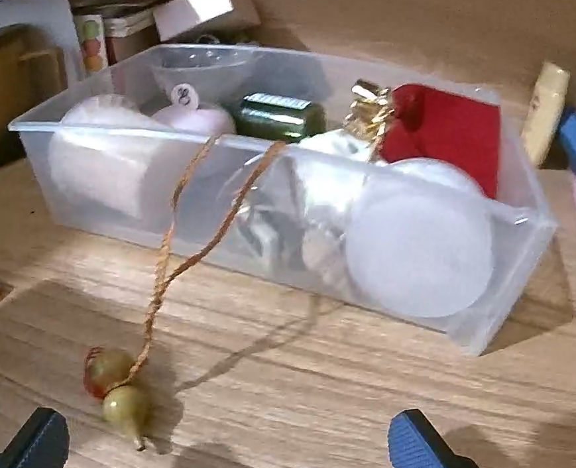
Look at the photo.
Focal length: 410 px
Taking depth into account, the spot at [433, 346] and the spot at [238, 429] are 10 centimeters apart.
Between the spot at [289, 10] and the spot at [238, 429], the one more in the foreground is the spot at [238, 429].
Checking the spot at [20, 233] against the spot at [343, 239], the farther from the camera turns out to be the spot at [20, 233].
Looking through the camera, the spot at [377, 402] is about 15 centimeters away.
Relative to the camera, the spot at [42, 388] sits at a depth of 14 centimeters.
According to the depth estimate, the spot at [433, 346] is 18 centimeters from the camera.
